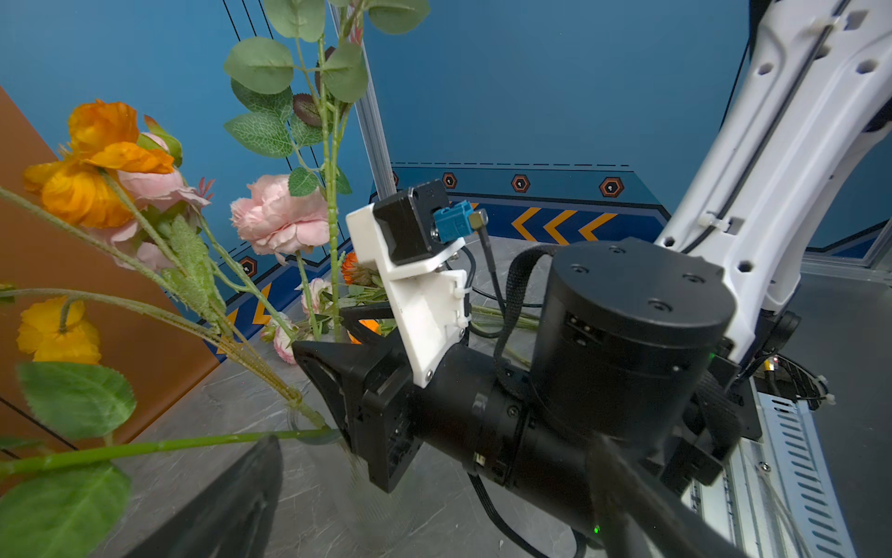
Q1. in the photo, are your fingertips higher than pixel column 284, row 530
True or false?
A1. true

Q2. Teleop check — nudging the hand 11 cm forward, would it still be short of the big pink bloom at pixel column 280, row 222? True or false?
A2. true

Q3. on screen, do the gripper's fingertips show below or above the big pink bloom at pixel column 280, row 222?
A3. below

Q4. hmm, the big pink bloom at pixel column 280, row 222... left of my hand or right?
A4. left

